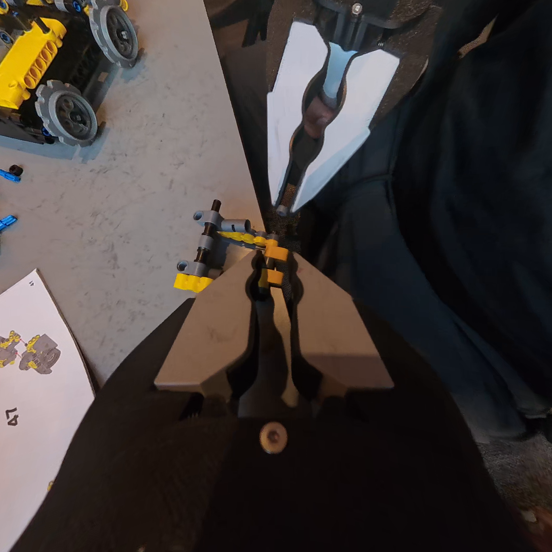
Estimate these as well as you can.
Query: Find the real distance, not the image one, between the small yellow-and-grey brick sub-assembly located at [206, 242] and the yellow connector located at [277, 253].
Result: 4.4cm
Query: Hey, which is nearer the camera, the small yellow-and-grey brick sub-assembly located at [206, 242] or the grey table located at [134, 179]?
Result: the small yellow-and-grey brick sub-assembly
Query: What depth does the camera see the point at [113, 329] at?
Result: 15.3cm
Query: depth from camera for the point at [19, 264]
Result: 17.0cm
